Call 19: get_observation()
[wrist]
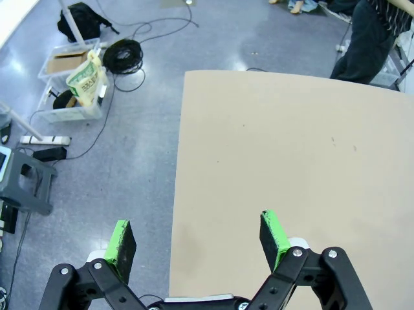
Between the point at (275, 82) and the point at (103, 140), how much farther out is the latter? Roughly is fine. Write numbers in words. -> one hundred one centimetres
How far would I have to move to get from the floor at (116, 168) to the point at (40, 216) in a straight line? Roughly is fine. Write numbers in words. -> sixty-nine centimetres
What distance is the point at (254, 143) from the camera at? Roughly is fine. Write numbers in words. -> forty-five centimetres
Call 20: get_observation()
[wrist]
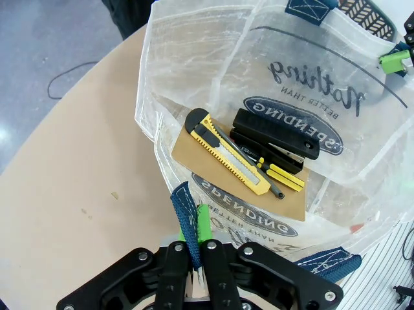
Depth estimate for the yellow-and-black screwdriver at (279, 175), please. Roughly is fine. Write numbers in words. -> twenty-three centimetres
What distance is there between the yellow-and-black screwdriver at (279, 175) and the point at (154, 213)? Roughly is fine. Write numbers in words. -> twenty centimetres
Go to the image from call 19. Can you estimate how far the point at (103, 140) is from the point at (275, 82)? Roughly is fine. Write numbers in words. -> one hundred thirty-six centimetres
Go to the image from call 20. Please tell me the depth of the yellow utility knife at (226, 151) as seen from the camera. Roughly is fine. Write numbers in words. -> twenty-two centimetres
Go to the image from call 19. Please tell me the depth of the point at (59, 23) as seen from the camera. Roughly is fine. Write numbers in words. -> one hundred fifty-three centimetres
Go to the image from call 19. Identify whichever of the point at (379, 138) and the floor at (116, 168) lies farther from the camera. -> the floor at (116, 168)
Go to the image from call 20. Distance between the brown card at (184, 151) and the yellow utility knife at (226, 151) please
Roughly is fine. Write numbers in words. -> four centimetres
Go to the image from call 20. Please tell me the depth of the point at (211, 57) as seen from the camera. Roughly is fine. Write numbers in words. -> nineteen centimetres
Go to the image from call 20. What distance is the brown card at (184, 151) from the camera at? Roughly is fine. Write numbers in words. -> twenty centimetres
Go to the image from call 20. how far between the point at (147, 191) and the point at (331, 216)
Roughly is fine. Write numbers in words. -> twenty-six centimetres
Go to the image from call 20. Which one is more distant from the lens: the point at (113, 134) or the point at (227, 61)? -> the point at (113, 134)
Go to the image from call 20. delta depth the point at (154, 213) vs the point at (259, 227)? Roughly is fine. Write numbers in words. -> fourteen centimetres
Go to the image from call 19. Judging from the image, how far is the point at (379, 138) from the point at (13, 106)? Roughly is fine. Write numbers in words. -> two hundred seventy-one centimetres
